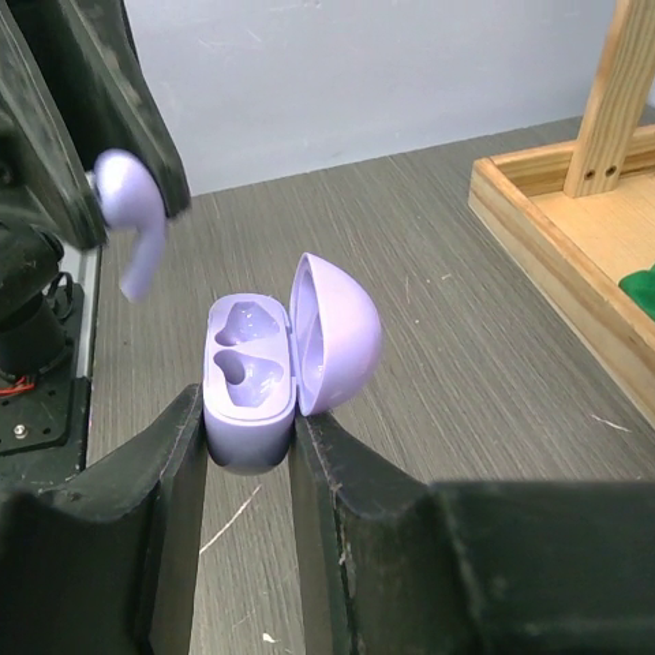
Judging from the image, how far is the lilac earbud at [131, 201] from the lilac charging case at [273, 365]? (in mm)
Approx. 47 mm.
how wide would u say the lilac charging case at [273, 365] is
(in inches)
Approx. 1.7 in.
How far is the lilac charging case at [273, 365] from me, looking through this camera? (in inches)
Approx. 4.9 in.
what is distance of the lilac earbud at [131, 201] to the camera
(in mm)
Approx. 109 mm.
